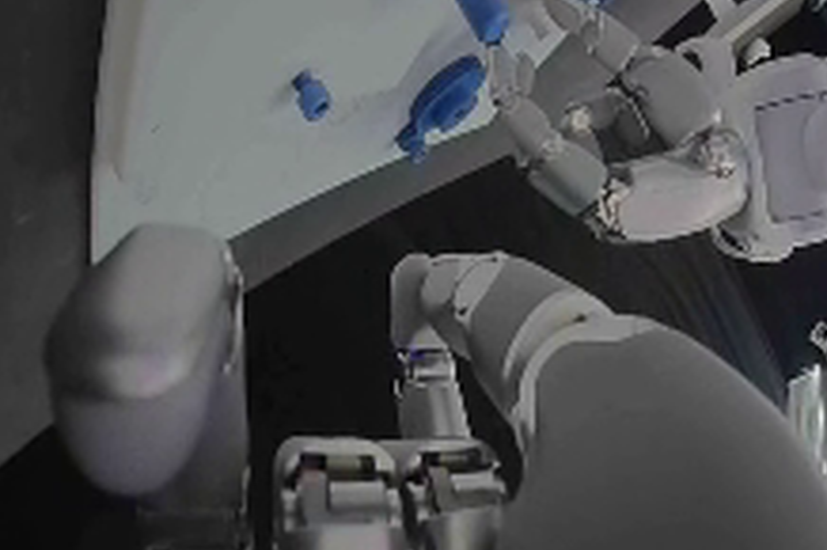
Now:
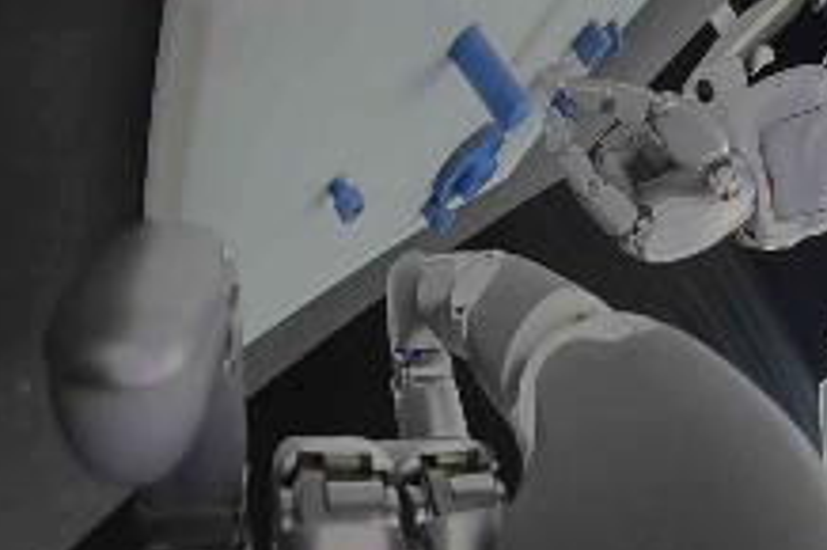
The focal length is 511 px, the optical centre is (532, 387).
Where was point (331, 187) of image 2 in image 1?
[297, 81]
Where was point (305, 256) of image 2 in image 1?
[268, 159]
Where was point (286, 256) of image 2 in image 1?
[248, 154]
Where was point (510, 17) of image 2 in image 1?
out of view
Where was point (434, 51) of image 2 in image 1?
out of view
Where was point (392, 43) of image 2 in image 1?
out of view
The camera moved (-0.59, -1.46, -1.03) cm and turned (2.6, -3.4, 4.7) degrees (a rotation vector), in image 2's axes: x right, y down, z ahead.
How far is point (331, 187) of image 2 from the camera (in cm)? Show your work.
Match in image 1: (297, 81)
Lens distortion: too large to triangulate
Depth ~ 19.4 cm
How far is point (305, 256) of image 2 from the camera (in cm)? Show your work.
Match in image 1: (268, 159)
Lens distortion: too large to triangulate
Depth ~ 23.7 cm
